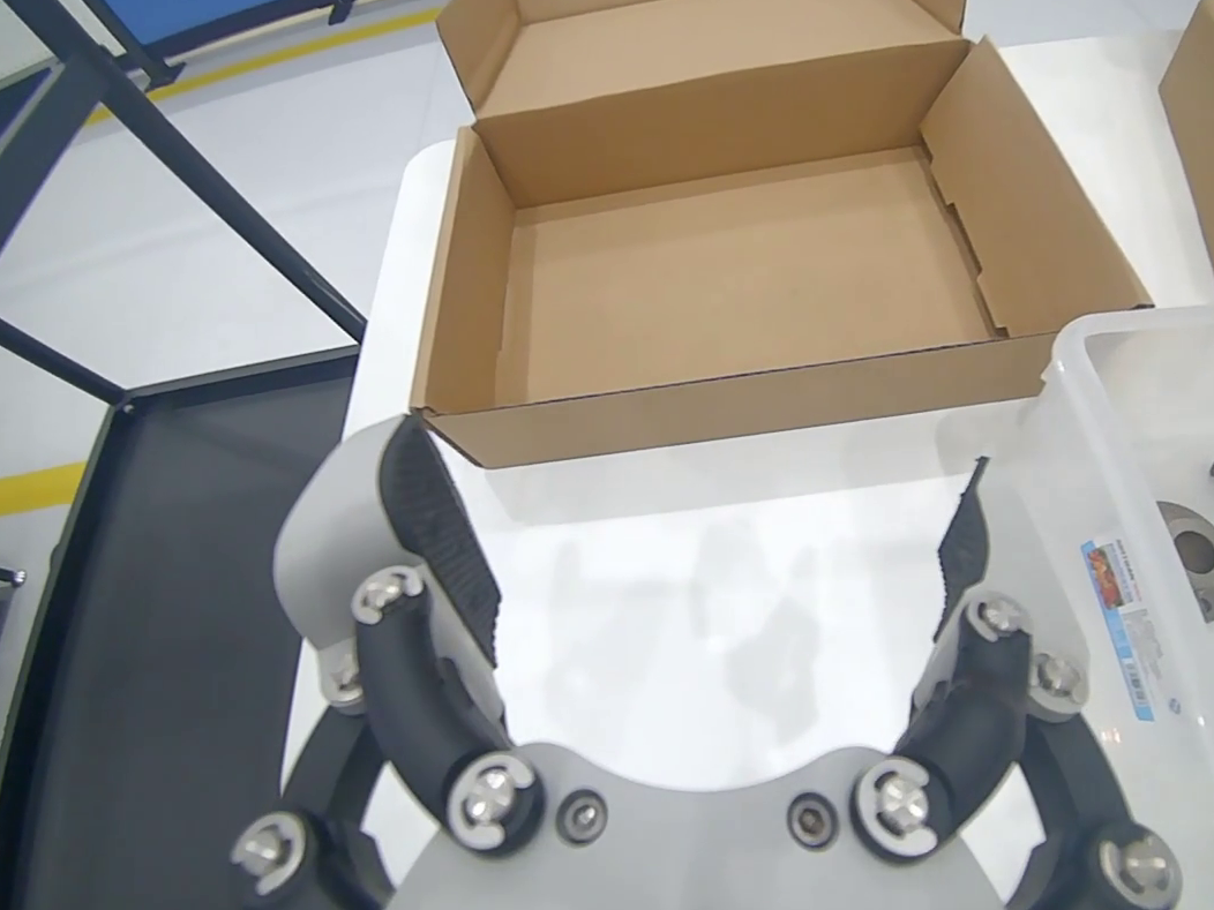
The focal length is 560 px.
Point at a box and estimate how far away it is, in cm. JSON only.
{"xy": [743, 189], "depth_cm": 36.8}
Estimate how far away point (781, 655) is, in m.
0.24
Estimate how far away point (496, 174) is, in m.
0.35
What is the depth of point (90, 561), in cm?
49.4
